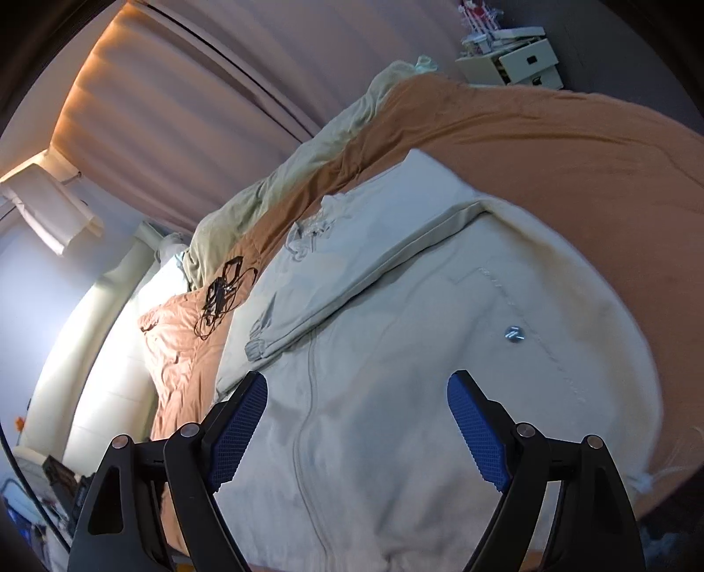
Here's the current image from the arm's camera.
Camera-to-pixel 123,311 range, in centimeters?
about 113.3 cm
Range to the sleeve cuff located at 260,343, in centimeters?
about 47.7 cm
how far past pixel 437,188 is pixel 131,354, depth-wise
Answer in centimeters.
about 64.1 cm
Length of the straight line joining pixel 239,504 and pixel 397,407, in centimeters?
about 28.5 cm
